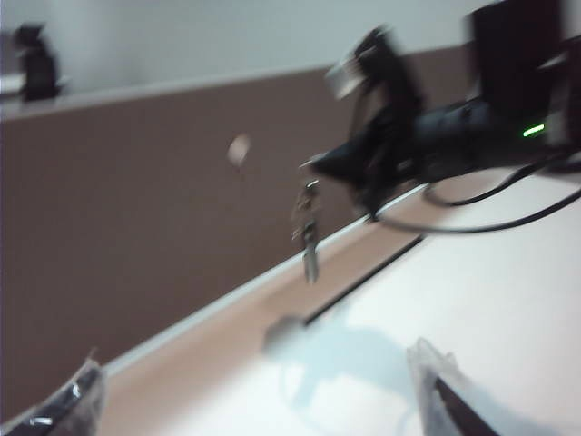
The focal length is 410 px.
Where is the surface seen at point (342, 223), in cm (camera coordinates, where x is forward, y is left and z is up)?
(84.8, -9.2, -1.0)

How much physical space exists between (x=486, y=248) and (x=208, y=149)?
0.582 m

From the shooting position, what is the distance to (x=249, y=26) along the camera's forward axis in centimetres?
183.9

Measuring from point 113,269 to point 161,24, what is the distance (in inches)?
87.62

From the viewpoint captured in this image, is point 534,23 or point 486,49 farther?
point 486,49

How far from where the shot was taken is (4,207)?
0.390 m

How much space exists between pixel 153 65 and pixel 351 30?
1538 mm

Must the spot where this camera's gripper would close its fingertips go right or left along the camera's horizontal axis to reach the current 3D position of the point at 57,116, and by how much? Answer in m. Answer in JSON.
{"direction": "left", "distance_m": 0.226}

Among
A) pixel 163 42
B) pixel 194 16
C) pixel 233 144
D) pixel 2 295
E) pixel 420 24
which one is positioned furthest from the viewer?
pixel 163 42

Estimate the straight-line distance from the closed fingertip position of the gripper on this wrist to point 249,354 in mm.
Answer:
513

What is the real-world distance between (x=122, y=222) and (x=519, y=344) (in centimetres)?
55.6

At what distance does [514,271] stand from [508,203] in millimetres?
321

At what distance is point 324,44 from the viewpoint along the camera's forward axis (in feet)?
5.170

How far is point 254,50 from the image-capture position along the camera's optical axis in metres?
1.862

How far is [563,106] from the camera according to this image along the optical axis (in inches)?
10.41

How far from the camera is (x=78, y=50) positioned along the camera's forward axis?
3.135 m

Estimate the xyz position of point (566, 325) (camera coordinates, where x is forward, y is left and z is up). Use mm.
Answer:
(614, -399, -158)

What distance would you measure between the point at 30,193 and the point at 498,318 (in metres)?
0.638

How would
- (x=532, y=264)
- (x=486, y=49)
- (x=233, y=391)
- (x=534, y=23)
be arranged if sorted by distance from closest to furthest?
(x=534, y=23) < (x=486, y=49) < (x=233, y=391) < (x=532, y=264)

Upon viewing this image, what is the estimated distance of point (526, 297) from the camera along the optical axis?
2.225 feet

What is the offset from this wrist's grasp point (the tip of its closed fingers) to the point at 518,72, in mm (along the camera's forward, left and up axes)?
(175, -153, 133)

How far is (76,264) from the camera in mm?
460

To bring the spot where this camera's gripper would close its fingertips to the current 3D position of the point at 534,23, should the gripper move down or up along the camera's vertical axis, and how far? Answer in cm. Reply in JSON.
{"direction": "up", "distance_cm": 15.9}

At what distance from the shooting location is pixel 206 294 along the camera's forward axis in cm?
62.0

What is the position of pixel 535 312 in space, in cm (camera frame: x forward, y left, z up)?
(64.4, -36.8, -14.4)

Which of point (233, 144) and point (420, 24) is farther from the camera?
point (420, 24)

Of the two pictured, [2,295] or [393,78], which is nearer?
[393,78]
